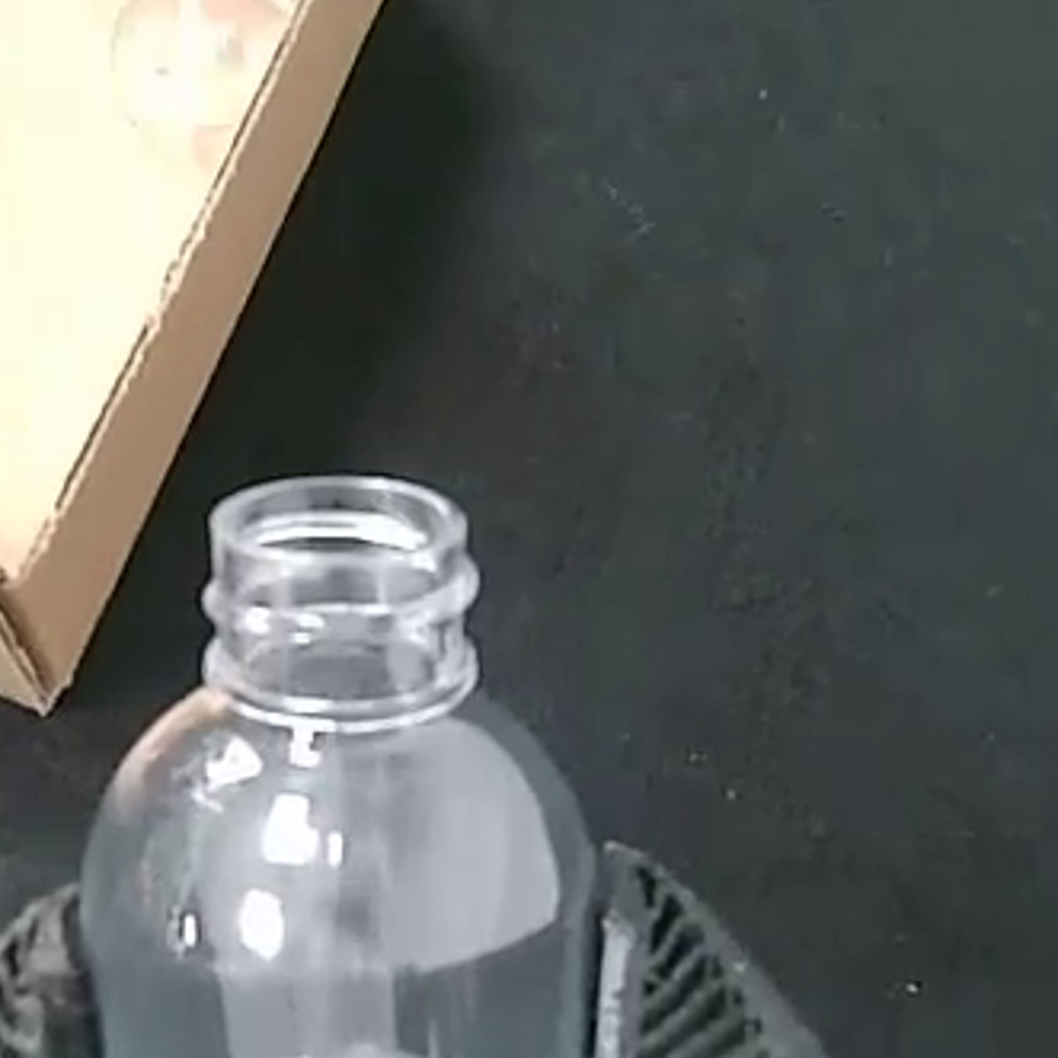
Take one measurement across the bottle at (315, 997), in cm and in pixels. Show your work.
True span ≈ 4.1 cm
Edge pixels: (97, 997), (586, 997)
Span in the image = 586 − 97 = 489 px
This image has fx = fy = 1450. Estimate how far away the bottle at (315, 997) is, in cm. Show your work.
Depth = focal length × true span / span in the image = 1450 × 4.1 / 489 = 12.2 cm
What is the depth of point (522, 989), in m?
0.119
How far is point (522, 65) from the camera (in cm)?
25.3
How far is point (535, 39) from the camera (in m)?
0.254
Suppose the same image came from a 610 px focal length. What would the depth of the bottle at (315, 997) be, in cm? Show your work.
Depth = focal length × true span / span in the image = 610 × 4.1 / 489 = 5.1 cm
